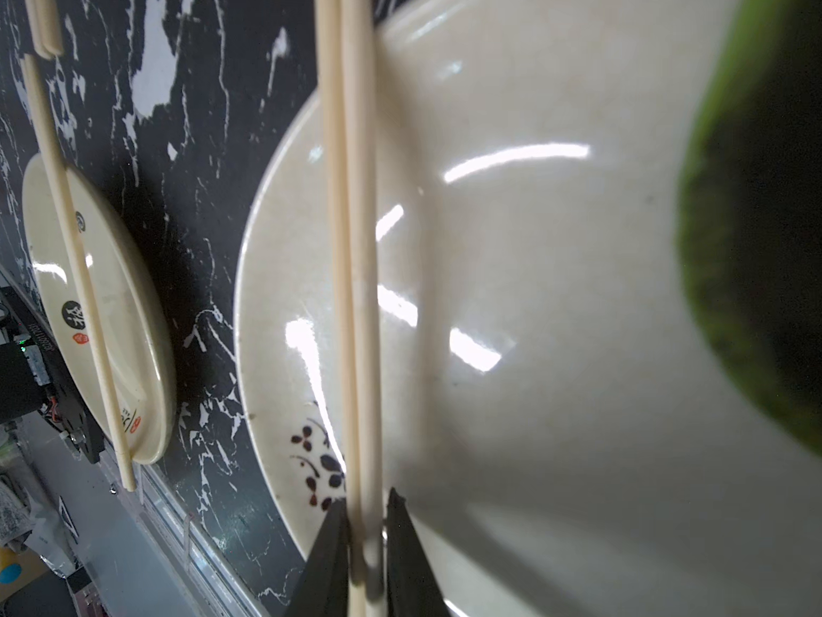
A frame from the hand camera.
Aligning the claw with the cream plate near (563, 279) in the end effector's frame takes 3.3 centimetres right and 6.6 centimetres up.
The distance between the camera and the cream plate near (563, 279) comes out to 6.1 centimetres.
